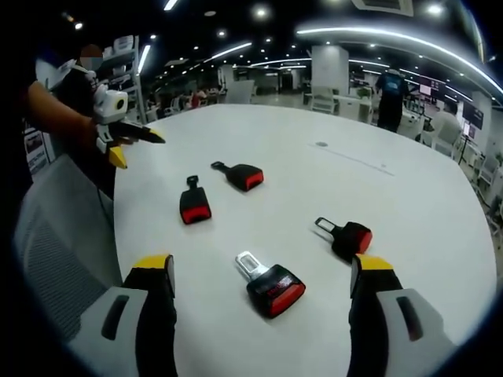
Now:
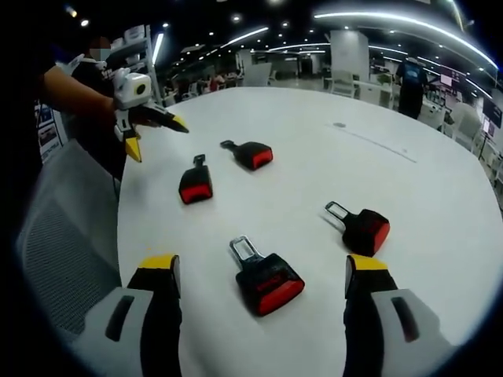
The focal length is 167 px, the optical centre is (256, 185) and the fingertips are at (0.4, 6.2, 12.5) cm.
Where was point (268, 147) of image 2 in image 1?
[259, 169]
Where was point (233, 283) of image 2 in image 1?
[243, 292]
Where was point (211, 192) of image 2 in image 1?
[209, 213]
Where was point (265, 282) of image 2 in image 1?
[272, 287]
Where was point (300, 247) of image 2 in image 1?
[296, 257]
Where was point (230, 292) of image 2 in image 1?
[241, 301]
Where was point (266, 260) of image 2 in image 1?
[270, 270]
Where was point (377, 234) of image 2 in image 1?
[361, 242]
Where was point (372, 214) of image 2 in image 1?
[356, 226]
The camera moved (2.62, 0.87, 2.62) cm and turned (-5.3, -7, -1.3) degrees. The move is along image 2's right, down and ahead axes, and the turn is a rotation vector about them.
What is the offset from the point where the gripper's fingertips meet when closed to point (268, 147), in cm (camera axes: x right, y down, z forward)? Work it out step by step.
In image 1: (259, 169)
Lens distortion: small
With the camera's turn undone = (259, 169) rotated by (5.3, 7, 1.3) degrees = (280, 153)
Parallax in x = 280 - 268 = 12 px
Pixels from centre = 280 - 256 = 24 px
Depth = (focal length * move right - pixels from centre * move ahead) / parallax = (167 * 2.62 - 24 * 2.62) / 12 = (437.54 - 62.88) / 12 = 374.66 / 12 = 31.2 cm
Right of the camera ~ 2.2 cm
Down from the camera ~ -7.4 cm
Offset = (right, down, depth) - fingertips = (2.2, -7.4, 31.2) - (0.4, 6.2, 12.5) = (1.8, -13.6, 18.7) cm
Is that point where the fingertips would close? no
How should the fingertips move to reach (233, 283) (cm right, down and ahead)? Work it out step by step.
In image 1: (243, 292)
Lens distortion: large, but it has little effect on this depth
With the camera's turn undone = (243, 292) rotated by (5.3, 7, 1.3) degrees = (261, 271)
Parallax in x = 261 - 233 = 28 px
Pixels from centre = 261 - 256 = 5 px
Depth = (focal length * move right - pixels from centre * move ahead) / parallax = (167 * 2.62 - 5 * 2.62) / 28 = (437.54 - 13.1) / 28 = 424.44 / 28 = 15.2 cm
Right of the camera ~ -2.5 cm
Down from the camera ~ 10.2 cm
Offset = (right, down, depth) - fingertips = (-2.5, 10.2, 15.2) - (0.4, 6.2, 12.5) = (-2.9, 4.0, 2.7) cm
Is that point where the fingertips would close? no
